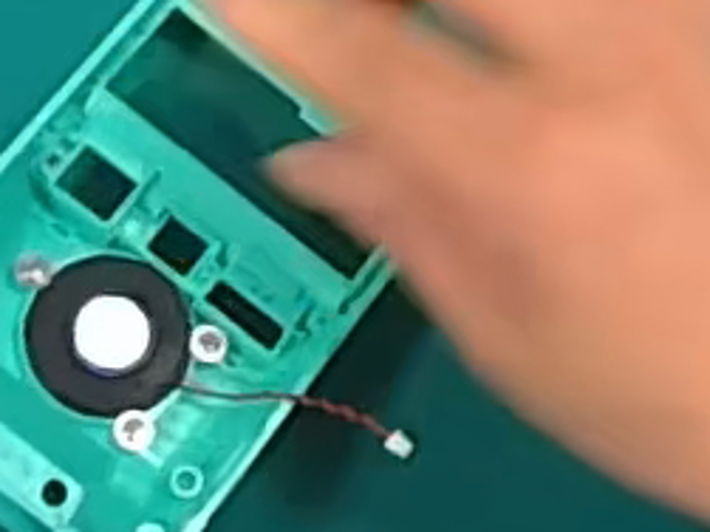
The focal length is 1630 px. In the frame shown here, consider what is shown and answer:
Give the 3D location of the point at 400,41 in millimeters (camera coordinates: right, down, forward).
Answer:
(8, -40, 290)

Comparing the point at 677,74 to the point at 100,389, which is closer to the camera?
the point at 677,74

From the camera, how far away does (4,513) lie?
1.196 feet

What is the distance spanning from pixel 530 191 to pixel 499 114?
1.4 cm

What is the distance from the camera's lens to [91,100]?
35.2 cm

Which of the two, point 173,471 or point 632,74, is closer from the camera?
point 632,74

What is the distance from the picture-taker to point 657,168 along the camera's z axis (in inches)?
10.56

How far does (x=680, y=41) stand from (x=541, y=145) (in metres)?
0.030

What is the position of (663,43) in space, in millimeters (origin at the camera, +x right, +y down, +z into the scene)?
(51, -37, 273)

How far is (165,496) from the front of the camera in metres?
0.341

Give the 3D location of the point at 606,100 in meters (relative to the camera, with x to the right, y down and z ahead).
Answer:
(0.041, -0.027, 0.267)

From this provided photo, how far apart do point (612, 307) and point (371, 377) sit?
10.1 cm

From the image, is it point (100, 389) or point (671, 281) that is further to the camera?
point (100, 389)

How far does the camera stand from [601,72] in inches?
10.56

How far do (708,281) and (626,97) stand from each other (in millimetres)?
33

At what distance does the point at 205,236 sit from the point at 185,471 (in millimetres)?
52

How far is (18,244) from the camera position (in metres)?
0.352

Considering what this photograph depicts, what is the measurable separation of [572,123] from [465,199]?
2.5 centimetres

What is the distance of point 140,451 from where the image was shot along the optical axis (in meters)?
0.346

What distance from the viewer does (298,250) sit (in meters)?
0.355
